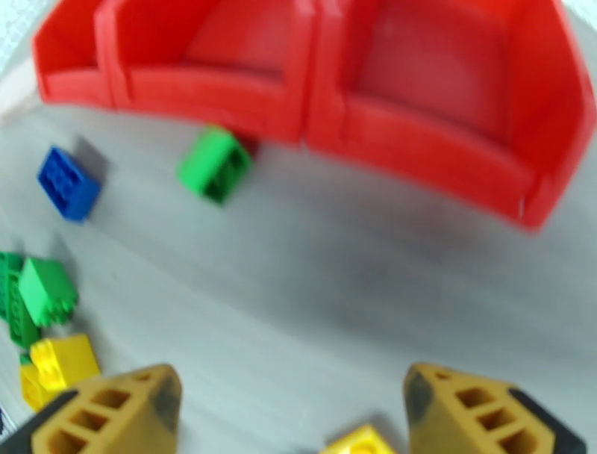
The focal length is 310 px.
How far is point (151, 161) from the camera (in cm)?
18.0
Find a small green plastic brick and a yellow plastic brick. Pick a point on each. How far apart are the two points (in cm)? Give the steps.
Small green plastic brick: at (215, 163), depth ≈ 13.8 cm
Yellow plastic brick: at (359, 443), depth ≈ 12.8 cm
Difference in the image plane ≈ 15.5 cm
Depth difference = 13.8 - 12.8 = 1.0 cm
Straight-line distance = sqrt(difference in the image plane^2 + depth difference^2) = sqrt(15.5^2 + 1.0^2) = 15.5 cm
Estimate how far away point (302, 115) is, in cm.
12.2
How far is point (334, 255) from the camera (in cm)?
15.5
